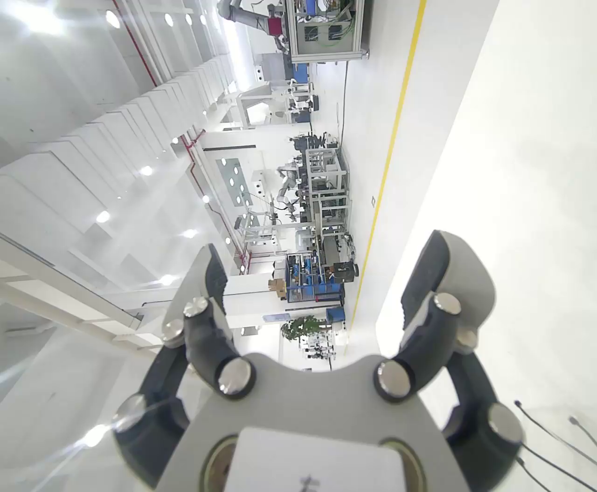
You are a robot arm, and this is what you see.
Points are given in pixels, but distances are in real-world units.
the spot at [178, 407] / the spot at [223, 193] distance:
7.35 meters
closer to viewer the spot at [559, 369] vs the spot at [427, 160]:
The spot at [559, 369]
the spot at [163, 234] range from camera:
5.00 meters
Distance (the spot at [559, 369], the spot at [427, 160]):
1.57 meters
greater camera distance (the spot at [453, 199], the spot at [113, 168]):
The spot at [113, 168]
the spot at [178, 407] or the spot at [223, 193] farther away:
The spot at [223, 193]
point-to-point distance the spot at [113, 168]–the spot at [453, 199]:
4.93 meters
